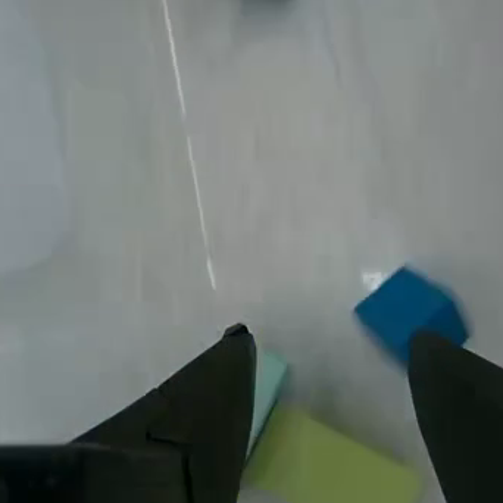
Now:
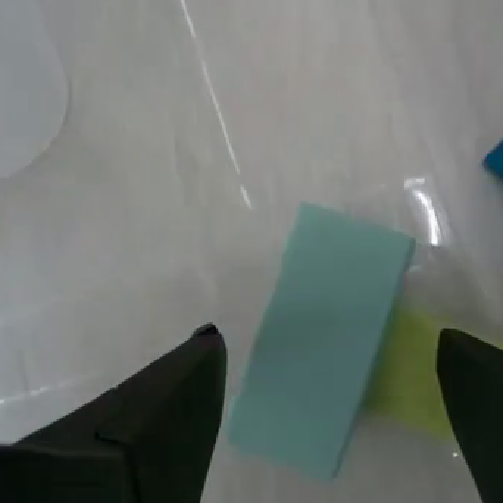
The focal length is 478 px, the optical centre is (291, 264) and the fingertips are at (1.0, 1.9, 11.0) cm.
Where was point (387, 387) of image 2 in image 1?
[265, 462]
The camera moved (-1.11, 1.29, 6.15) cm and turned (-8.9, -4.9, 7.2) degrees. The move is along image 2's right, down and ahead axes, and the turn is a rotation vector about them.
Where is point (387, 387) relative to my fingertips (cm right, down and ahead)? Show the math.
In image 1: (265, 462)
Lens distortion: small
With the camera's turn undone = (265, 462) rotated by (8.9, 4.9, -7.2) degrees = (325, 379)
Shift in x = 325 - 387 = -62 px
Pixels from centre = 325 - 291 = 34 px
Depth = (focal length * move right - pixels from centre * move ahead) / shift = (478 * (-1.11) - 34 * 6.15) / (-62) = (-530.58 - 209.1) / (-62) = -739.68 / (-62) = 11.9 cm
Right of the camera = (x - centre x) * depth / focal length = (387 - 291) * 11.9 / 478 = 2.4 cm
Down from the camera = (y - centre y) * depth / focal length = (387 - 264) * 11.9 / 478 = 3.1 cm
Offset = (right, down, depth) - fingertips = (2.4, 3.1, 11.9) - (1.0, 1.9, 11.0) = (1.4, 1.2, 0.9) cm
Between the fingers? maybe
